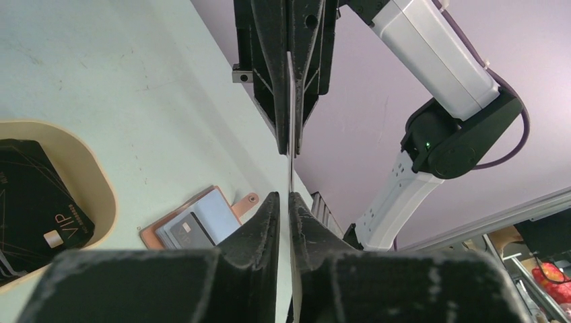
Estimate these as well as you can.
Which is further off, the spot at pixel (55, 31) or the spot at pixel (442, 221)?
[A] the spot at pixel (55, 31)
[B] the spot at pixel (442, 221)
B
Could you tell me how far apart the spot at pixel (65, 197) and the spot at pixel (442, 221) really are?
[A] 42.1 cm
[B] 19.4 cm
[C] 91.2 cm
C
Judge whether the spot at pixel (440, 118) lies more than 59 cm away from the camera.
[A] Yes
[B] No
B
